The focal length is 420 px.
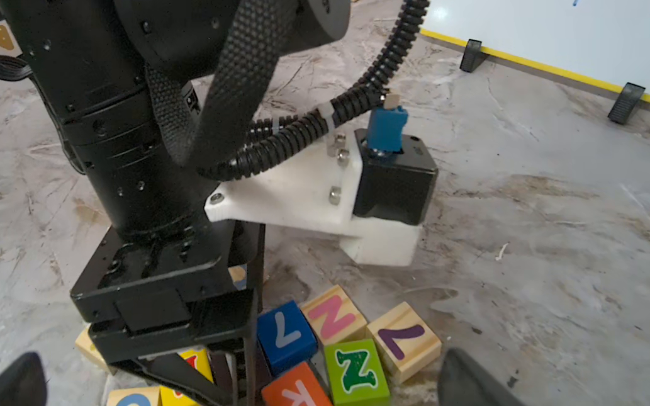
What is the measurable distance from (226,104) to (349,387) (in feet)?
0.585

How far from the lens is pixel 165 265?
153 mm

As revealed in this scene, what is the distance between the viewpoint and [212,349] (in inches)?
6.73

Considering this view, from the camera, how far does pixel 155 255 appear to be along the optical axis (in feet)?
0.524

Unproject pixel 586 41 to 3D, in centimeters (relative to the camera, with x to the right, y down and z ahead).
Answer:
(23.3, -14.1, 42.3)

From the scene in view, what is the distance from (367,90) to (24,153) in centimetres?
41.4

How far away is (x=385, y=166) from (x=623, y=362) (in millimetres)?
197

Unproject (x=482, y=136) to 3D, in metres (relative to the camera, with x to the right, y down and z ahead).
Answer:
(0.137, -0.059, 0.409)

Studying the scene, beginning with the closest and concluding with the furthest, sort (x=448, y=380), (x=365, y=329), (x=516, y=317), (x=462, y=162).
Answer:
(x=448, y=380) → (x=365, y=329) → (x=516, y=317) → (x=462, y=162)

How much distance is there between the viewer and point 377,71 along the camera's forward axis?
0.553 ft

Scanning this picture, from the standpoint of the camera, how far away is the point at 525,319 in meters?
0.295

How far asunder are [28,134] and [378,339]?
16.63 inches

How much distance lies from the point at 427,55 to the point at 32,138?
1.524ft

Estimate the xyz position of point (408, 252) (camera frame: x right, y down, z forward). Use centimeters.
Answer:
(3.2, 1.7, 18.9)

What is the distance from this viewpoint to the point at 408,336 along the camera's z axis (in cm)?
26.9

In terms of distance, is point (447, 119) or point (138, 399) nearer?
point (138, 399)

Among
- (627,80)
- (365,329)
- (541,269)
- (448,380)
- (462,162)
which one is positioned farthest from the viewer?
(627,80)

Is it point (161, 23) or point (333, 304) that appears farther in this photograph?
point (333, 304)

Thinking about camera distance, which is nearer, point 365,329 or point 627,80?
point 365,329

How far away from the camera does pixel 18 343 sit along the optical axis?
0.271 meters

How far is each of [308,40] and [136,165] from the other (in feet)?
0.266

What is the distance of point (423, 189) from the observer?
6.87 inches

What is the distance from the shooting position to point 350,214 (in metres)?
0.175
